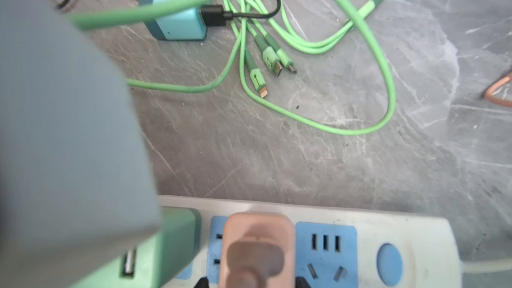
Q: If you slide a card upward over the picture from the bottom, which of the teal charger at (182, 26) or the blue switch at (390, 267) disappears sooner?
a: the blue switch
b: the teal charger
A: a
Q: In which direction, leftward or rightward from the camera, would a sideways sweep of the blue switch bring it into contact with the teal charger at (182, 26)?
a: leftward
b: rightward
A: a
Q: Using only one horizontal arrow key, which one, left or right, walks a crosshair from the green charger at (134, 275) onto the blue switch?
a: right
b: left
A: a
